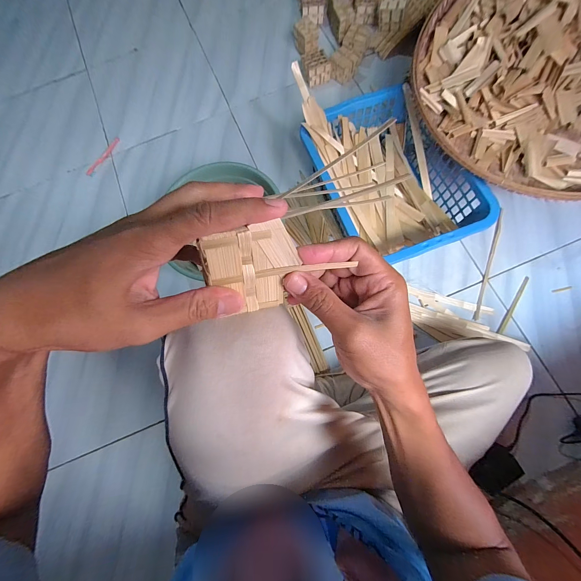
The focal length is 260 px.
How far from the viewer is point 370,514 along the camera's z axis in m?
0.340

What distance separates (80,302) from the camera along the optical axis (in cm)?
13.9

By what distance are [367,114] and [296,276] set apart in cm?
66.1

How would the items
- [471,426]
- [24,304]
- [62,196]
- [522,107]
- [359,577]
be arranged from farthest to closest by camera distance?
1. [62,196]
2. [522,107]
3. [471,426]
4. [359,577]
5. [24,304]

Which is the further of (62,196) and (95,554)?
(62,196)

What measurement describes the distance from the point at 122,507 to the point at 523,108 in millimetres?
1209

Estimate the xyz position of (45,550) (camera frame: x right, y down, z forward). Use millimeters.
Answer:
(-538, 571, 577)

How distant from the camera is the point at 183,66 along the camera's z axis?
86.4 centimetres

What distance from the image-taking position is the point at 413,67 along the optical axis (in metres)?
0.564

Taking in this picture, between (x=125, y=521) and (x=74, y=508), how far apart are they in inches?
5.14

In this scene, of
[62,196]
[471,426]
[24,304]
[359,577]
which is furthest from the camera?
[62,196]

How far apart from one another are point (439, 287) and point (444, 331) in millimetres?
110

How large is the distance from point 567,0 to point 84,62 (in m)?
1.284

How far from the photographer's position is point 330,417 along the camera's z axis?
0.335 metres

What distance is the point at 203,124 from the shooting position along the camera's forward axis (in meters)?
0.799

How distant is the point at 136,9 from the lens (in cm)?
92.0

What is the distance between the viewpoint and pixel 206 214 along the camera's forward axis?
14.9 cm

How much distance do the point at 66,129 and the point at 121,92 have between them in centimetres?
20.7

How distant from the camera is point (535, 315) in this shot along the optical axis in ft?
2.004

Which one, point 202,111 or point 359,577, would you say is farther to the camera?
point 202,111

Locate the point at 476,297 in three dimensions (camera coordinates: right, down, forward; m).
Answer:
(0.448, 0.018, 0.634)

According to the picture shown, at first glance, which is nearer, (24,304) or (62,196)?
(24,304)

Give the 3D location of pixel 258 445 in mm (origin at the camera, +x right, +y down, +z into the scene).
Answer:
(-29, 140, 238)
